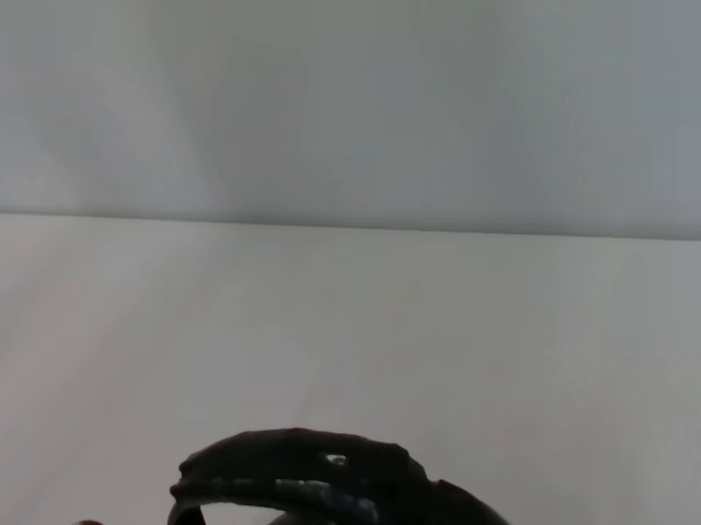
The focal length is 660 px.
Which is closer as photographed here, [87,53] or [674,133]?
[674,133]

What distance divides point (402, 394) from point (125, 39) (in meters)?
0.331

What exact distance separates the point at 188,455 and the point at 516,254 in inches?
9.29

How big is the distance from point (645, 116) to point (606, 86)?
2.8 centimetres

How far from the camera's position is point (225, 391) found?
1.335ft

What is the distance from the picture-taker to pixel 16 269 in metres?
0.615

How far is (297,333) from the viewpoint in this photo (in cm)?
43.1

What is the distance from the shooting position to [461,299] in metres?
0.414

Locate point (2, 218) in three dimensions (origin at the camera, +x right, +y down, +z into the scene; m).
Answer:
(-0.384, -0.050, 0.724)

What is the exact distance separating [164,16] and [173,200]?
18.0 centimetres

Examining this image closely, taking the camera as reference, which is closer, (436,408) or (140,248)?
(436,408)

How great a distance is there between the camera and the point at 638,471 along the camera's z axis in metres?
0.298

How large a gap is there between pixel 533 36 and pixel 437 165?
4.36 inches

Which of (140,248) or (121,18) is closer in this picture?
(121,18)

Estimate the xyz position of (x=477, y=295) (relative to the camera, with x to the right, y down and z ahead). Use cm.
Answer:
(7.4, 2.0, 41.2)

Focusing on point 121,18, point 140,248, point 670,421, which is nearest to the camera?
point 670,421

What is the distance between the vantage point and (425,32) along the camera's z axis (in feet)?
1.286

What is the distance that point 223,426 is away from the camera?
38.5 cm

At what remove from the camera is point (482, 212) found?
1.527 ft

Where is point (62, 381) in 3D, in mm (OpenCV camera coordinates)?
(-202, 81, 459)

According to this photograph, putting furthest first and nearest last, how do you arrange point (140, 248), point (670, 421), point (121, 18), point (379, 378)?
point (140, 248) > point (121, 18) > point (379, 378) > point (670, 421)

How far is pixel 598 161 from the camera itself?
405 mm

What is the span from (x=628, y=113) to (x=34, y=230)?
1.853 feet
